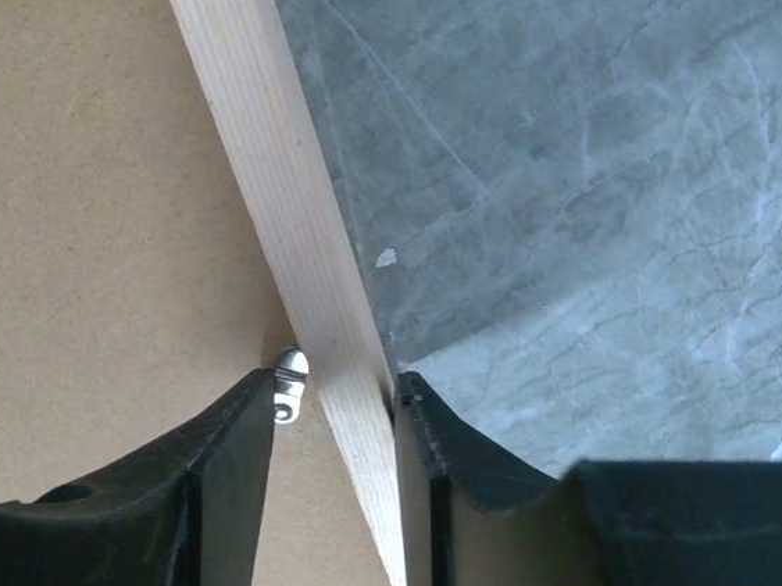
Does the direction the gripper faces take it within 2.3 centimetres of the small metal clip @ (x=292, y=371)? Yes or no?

Yes.

